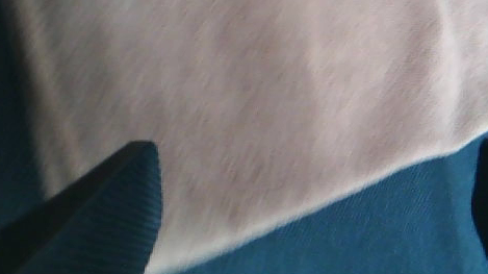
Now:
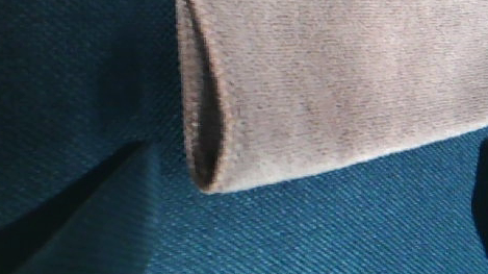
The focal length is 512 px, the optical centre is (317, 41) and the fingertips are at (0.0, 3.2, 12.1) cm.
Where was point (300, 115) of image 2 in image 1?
[182, 196]
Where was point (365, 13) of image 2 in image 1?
[247, 83]
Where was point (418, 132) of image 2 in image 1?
[316, 196]
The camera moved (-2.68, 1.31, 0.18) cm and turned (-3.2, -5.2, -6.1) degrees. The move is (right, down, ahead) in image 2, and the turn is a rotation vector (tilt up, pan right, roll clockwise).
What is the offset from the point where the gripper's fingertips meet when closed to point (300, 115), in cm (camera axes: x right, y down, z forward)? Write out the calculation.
Match in image 1: (182, 196)
Lens distortion: small
With the camera's turn undone = (182, 196) rotated by (3.2, 5.2, 6.1) degrees = (219, 150)
Shift in x = 219 - 300 = -81 px
Pixels from centre = 219 - 317 = -98 px
Depth = (focal length * move right - pixels from centre * move ahead) / shift = (512 * (-2.68) - (-98) * 0.18) / (-81) = (-1372.16 - (-17.64)) / (-81) = -1354.52 / (-81) = 16.7 cm
Right of the camera = (x - centre x) * depth / focal length = (300 - 317) * 16.7 / 512 = -0.6 cm
Down from the camera = (y - centre y) * depth / focal length = (115 - 41) * 16.7 / 512 = 2.4 cm
From the fingertips = (right, down, depth) - fingertips = (-0.6, 2.4, 16.7) - (0.0, 3.2, 12.1) = (-0.6, -0.8, 4.6) cm
Would the fingertips close on that exact spot? no
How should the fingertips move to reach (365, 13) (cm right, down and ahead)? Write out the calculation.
Match in image 1: (247, 83)
Lens distortion: small
With the camera's turn undone = (247, 83) rotated by (3.2, 5.2, 6.1) degrees = (291, 49)
Shift in x = 291 - 365 = -74 px
Pixels from centre = 291 - 317 = -26 px
Depth = (focal length * move right - pixels from centre * move ahead) / shift = (512 * (-2.68) - (-26) * 0.18) / (-74) = (-1372.16 - (-4.68)) / (-74) = -1367.48 / (-74) = 18.5 cm
Right of the camera = (x - centre x) * depth / focal length = (365 - 317) * 18.5 / 512 = 1.7 cm
Down from the camera = (y - centre y) * depth / focal length = (13 - 41) * 18.5 / 512 = -1.0 cm
From the fingertips = (right, down, depth) - fingertips = (1.7, -1.0, 18.5) - (0.0, 3.2, 12.1) = (1.7, -4.2, 6.4) cm
Would the fingertips close on that exact spot? no
